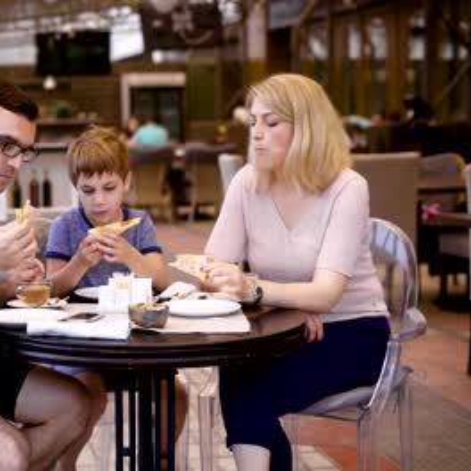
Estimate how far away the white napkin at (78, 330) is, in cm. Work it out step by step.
Edge pixels: (26, 330), (130, 330)
True span ≈ 22.9 cm
Span in pixels = 130 - 26 = 104 px
Focal length ≈ 1100 px
Depth = focal length × true span / span in pixels = 1100 × 22.9 / 104 = 242.2 cm
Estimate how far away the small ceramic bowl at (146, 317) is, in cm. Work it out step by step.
Edge pixels: (128, 316), (168, 315)
True span ≈ 9.0 cm
Span in pixels = √((168 - 128)² + (316 - 315)²) = 40 px
Depth = focal length × true span / span in pixels = 1100 × 9.0 / 40 = 247.5 cm
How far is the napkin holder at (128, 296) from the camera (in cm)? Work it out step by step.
Edge pixels: (98, 295), (153, 294)
True span ≈ 13.6 cm
Span in pixels = √((153 - 98)² + (295 - 294)²) = 55 px
Depth = focal length × true span / span in pixels = 1100 × 13.6 / 55 = 272.0 cm
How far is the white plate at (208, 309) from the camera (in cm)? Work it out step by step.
Edge pixels: (168, 308), (241, 307)
True span ≈ 17.7 cm
Span in pixels = √((241 - 168)² + (308 - 307)²) = 73 px
Depth = focal length × true span / span in pixels = 1100 × 17.7 / 73 = 266.7 cm
